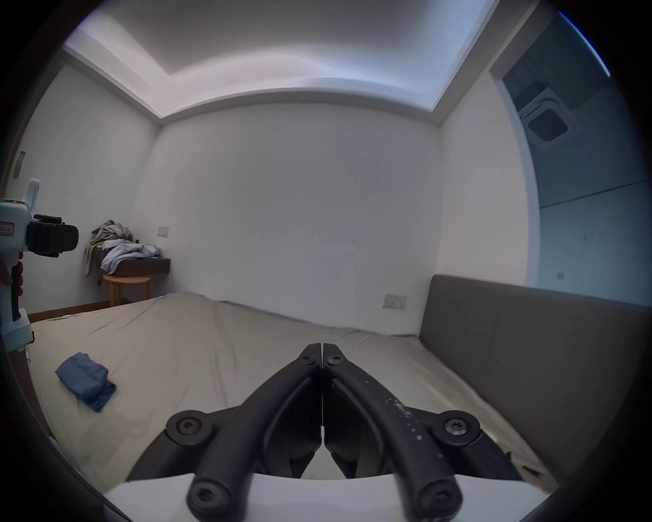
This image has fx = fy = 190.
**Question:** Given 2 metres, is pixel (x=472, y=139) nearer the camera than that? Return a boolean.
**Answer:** True

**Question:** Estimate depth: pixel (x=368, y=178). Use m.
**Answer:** I'd estimate 1.4 metres.

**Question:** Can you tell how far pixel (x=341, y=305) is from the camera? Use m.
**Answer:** Its depth is about 1.4 metres.

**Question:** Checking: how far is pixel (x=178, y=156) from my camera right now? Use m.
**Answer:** Looks like 1.4 metres.

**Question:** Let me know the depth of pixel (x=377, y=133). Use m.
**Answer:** Its depth is about 1.3 metres.

